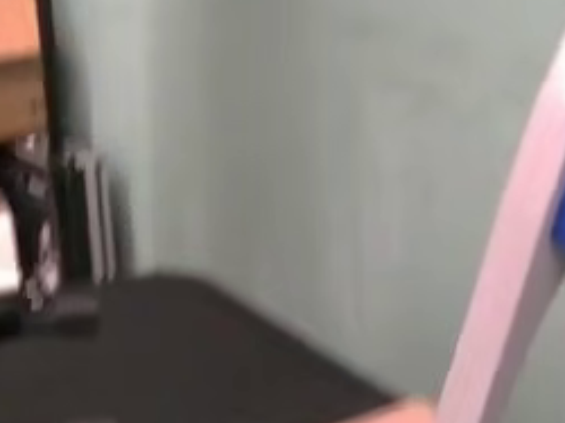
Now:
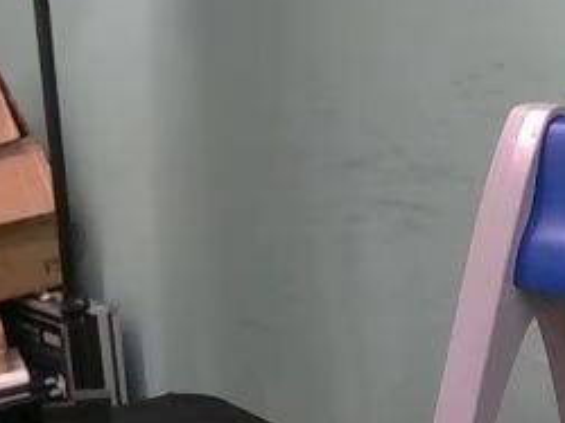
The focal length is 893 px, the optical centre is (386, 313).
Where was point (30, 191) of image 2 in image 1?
[15, 28]
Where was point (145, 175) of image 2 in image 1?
[139, 21]
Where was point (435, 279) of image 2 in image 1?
[440, 166]
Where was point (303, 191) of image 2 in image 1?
[307, 57]
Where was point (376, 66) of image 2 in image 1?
out of view
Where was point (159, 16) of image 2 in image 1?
out of view
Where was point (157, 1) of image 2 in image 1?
out of view
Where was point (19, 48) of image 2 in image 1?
out of view
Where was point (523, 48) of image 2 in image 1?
out of view
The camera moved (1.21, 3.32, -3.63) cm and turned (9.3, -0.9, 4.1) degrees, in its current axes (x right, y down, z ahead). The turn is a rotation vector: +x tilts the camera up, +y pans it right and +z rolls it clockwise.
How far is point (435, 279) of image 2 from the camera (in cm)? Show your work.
Same point in image 1: (440, 166)
Lens distortion: small
Corrected for the turn = (440, 166) rotated by (-9.3, 0.9, -4.1) degrees = (448, 308)
Disparity in y = 308 − 279 = 29 px
Pixels from centre = 308 − 313 = -5 px
Depth = (focal length × move down − pixels from centre × move ahead) / disparity = (893 × 3.32 − (-5) × (-3.63)) / 29 = (2964.76 − 18.15) / 29 = 2946.61 / 29 = 101.6 cm
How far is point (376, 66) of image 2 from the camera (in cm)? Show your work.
Same point in image 1: out of view, so can't triangulate
Depth by eye ≈ 102.3 cm
